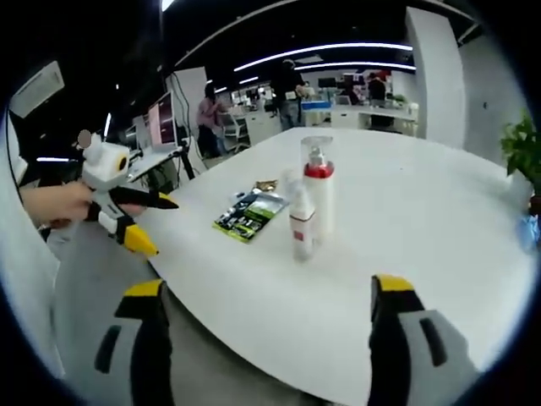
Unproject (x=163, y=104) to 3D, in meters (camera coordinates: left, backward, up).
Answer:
(0.447, -0.570, 0.413)

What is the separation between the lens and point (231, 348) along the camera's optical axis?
0.510 feet

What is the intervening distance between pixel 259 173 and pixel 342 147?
38.0cm

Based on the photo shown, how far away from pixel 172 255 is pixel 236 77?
5.57 meters

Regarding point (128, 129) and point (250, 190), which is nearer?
point (250, 190)

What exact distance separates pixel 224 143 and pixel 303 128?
2718 mm

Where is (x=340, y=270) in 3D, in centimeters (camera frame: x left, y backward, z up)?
(-10.3, -22.9, -9.9)

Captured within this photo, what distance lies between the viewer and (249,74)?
14.061 feet

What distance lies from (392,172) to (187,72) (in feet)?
17.13

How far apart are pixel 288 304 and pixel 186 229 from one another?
0.29 m

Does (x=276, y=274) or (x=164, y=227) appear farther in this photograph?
(x=164, y=227)

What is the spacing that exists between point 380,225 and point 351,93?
15.333 feet

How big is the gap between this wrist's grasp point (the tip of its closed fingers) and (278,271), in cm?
13.3

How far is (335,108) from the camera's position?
2.35m

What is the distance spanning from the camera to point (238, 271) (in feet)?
0.86

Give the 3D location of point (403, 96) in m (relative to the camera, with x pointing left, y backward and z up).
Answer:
(-3.551, -3.018, 2.770)

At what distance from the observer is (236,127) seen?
318.7 cm

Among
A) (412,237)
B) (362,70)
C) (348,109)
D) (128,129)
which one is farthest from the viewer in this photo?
(362,70)

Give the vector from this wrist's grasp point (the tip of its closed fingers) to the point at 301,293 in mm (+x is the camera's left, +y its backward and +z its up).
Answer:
(-32, -85, -67)

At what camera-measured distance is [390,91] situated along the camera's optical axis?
3.62 m

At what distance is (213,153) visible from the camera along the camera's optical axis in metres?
3.46

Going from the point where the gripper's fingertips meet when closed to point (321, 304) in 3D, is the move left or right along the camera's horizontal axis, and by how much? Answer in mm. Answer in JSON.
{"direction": "right", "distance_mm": 56}

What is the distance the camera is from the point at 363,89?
3.41 metres

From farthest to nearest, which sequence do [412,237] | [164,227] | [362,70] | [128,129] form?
[362,70] > [128,129] > [164,227] > [412,237]

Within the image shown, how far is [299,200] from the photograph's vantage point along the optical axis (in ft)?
0.69

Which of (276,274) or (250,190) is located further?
(250,190)

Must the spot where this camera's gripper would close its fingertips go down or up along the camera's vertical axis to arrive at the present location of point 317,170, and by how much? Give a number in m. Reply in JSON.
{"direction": "up", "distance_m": 0.096}
